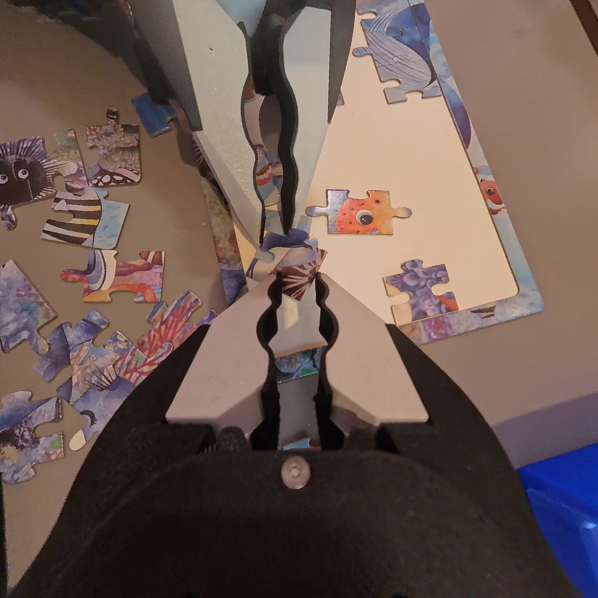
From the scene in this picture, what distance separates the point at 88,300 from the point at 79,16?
0.725 feet

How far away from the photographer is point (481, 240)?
0.185 m

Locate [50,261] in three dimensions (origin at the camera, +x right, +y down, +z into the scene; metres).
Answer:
(-0.159, -0.024, 0.161)

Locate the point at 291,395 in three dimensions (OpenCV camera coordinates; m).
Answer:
(-0.005, 0.061, 0.158)

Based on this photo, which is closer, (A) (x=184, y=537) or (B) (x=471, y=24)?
(A) (x=184, y=537)

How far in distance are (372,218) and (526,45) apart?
223mm

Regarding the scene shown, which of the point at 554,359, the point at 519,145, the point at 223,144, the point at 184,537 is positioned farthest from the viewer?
the point at 519,145

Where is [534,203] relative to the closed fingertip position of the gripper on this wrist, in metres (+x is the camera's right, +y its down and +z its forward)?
(0.182, -0.059, 0.042)

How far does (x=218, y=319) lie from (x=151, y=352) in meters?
0.089

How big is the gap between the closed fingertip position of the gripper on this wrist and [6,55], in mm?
268

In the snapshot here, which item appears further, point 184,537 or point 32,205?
point 32,205

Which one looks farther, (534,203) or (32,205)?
(534,203)

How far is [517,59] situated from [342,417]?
13.05 inches

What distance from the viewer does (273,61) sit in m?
0.114

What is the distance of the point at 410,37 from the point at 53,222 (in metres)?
0.310

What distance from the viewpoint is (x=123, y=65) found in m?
0.188

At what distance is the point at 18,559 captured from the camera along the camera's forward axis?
0.437 feet

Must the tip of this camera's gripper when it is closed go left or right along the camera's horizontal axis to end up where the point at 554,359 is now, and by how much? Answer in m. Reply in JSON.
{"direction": "right", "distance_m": 0.177}

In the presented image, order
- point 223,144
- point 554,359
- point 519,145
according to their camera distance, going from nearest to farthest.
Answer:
point 223,144, point 554,359, point 519,145

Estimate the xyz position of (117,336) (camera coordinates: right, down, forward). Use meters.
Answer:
(-0.113, 0.024, 0.156)

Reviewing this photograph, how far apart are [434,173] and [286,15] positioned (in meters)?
0.139

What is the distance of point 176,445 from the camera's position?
0.187 feet

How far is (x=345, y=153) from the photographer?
0.189 metres

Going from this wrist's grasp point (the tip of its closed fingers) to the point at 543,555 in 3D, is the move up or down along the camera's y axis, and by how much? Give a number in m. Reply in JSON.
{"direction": "down", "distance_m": 0.059}

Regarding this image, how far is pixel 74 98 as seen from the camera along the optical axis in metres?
0.180

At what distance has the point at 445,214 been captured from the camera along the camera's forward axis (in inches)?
7.36

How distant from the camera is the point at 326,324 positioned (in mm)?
104
